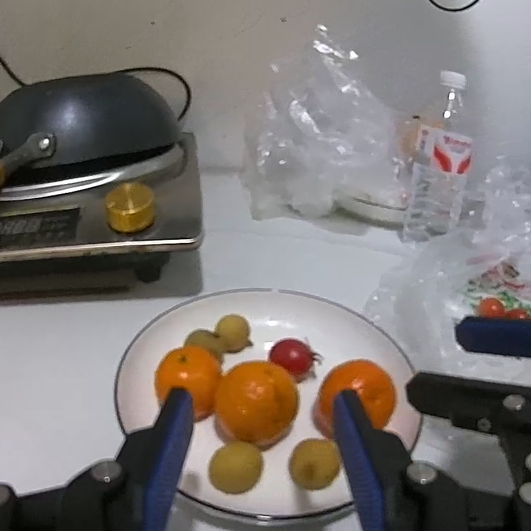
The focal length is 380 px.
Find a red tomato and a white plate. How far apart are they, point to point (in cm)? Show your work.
Red tomato: at (288, 352), depth ≈ 23.5 cm
White plate: at (337, 332), depth ≈ 27.0 cm
Difference in the image plane ≈ 3.9 cm
Depth difference = 27.0 - 23.5 = 3.5 cm
Total distance = sqrt(difference in the image plane^2 + depth difference^2) = sqrt(3.9^2 + 3.5^2) = 5.2 cm
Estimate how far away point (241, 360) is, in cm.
26.0
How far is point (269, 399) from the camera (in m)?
0.181
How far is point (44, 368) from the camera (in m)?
0.245
